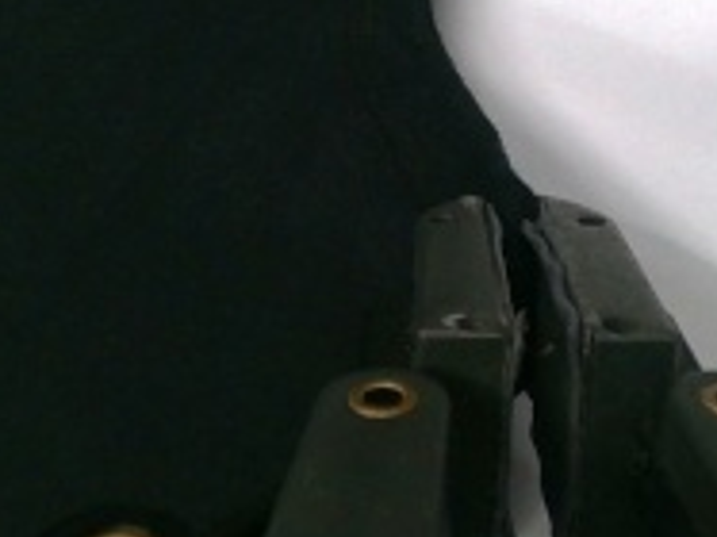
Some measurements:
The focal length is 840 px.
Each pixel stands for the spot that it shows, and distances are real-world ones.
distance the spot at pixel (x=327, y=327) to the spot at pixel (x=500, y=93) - 5.7 cm
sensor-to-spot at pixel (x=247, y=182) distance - 16.5 cm
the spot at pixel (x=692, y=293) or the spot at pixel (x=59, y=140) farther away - the spot at pixel (x=59, y=140)
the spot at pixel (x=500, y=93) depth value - 15.8 cm
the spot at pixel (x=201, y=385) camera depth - 14.2 cm
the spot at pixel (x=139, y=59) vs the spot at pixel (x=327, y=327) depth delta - 4.3 cm
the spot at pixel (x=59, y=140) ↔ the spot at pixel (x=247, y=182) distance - 4.6 cm
